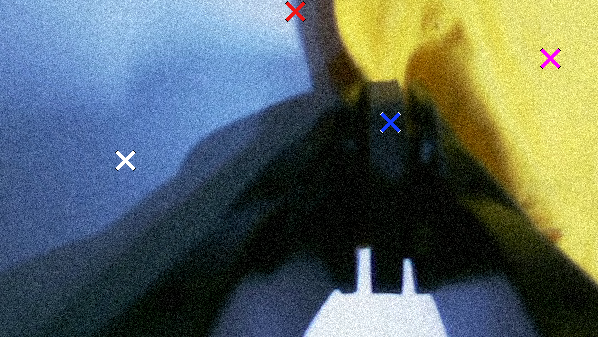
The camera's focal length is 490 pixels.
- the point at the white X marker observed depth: 10 cm
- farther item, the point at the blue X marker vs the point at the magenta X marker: the point at the magenta X marker
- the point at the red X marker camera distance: 12 cm
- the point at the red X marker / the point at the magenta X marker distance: 11 cm
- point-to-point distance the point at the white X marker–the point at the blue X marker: 5 cm
